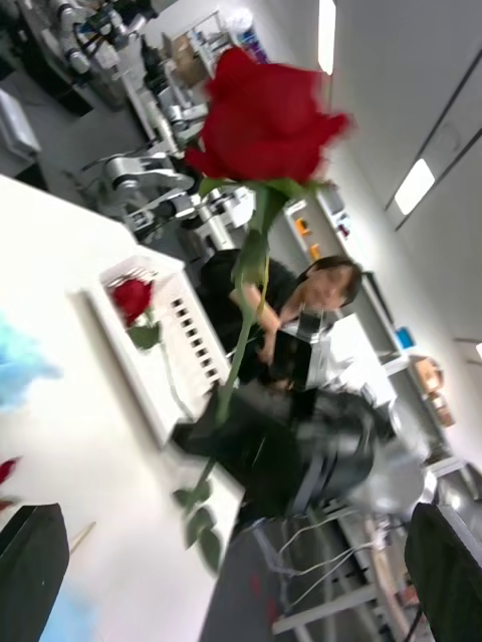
Looking at this photo, what's the depth of pixel (319, 235)? -> approx. 5.83 m
What's the distance from my viewpoint to pixel (448, 376)? -> approx. 5.48 m
Find the distance between pixel (456, 351) and the camera. -> approx. 5.46 m
Which one is more distant from the lens: pixel (260, 579) or pixel (394, 89)? -> pixel (394, 89)
How far is pixel (456, 351) to pixel (394, 89)? -> approx. 3.47 m
